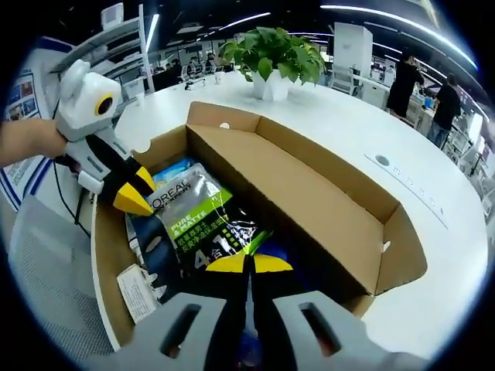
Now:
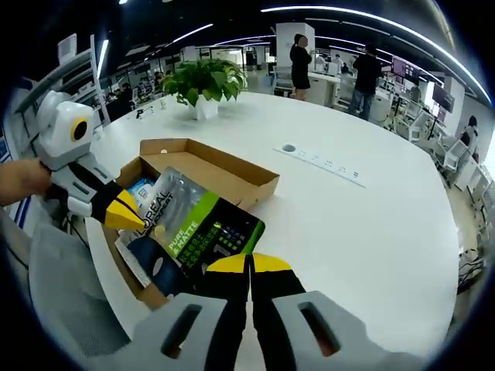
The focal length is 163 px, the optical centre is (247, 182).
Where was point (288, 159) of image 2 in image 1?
[384, 175]
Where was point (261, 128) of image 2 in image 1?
[344, 126]
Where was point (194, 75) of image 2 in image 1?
[269, 44]
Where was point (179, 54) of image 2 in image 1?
[232, 39]
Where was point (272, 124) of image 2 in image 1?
[355, 125]
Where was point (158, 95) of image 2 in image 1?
[208, 76]
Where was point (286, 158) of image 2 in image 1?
[382, 172]
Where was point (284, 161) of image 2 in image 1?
[381, 176]
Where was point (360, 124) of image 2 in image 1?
[431, 148]
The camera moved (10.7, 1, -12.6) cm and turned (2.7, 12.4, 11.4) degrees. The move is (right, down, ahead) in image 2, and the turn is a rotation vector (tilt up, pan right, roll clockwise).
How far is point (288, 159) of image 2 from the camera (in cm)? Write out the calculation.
Match in image 1: (384, 175)
Lens distortion: too large to triangulate
Estimated depth ≈ 43.1 cm
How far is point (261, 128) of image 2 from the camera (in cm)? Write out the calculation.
Match in image 1: (344, 126)
Lens distortion: too large to triangulate
Estimated depth ≈ 58.4 cm
